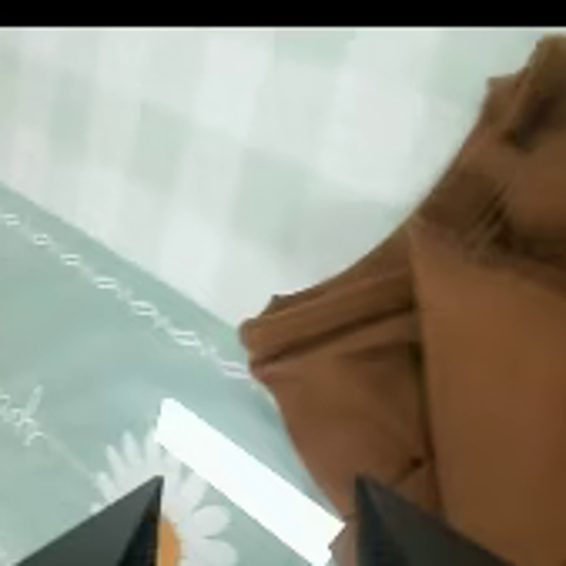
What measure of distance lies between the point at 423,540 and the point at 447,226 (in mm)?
153

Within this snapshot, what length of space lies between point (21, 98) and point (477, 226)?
1.078ft

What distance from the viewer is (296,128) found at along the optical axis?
1.082 feet

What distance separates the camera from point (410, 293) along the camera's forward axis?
0.289 meters

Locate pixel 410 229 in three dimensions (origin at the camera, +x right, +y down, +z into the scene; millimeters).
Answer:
(47, -20, 289)

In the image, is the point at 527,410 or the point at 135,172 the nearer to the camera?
the point at 527,410

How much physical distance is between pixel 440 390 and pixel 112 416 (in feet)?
0.760

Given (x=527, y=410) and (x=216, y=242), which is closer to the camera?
(x=527, y=410)

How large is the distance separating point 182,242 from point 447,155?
153mm

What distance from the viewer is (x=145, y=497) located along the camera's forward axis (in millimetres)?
171

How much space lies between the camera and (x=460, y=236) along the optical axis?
0.278 metres

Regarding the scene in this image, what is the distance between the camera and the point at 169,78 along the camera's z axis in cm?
38.7

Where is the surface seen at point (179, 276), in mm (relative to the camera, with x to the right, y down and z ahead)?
(-53, -3, 389)

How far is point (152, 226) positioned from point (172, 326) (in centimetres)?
5.4

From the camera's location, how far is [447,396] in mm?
271

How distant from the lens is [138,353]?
0.417 metres

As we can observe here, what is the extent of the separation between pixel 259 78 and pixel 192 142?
0.051 metres

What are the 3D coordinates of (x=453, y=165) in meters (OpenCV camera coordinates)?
(0.060, -0.041, 0.277)

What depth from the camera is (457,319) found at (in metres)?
0.269

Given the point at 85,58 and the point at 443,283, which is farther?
the point at 85,58

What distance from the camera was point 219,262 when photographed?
14.46 inches
